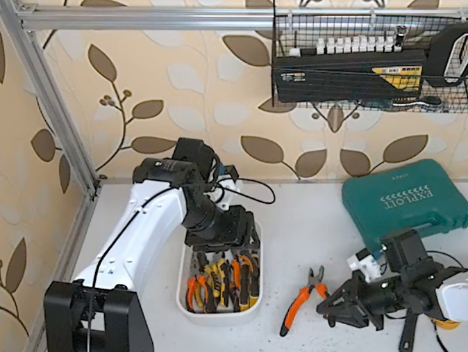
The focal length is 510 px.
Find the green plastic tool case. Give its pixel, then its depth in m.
(417, 198), 1.133 m
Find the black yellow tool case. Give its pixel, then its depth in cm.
(301, 78), 84.7 cm
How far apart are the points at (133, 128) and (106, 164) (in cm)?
15.1
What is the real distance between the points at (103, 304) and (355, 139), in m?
0.771
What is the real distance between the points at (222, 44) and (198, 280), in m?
0.462
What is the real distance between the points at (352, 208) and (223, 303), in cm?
35.4
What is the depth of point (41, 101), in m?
1.056
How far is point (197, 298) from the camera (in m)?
1.017
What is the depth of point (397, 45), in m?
0.853
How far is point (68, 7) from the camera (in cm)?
93.4
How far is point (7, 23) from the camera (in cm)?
92.6
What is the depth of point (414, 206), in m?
1.119
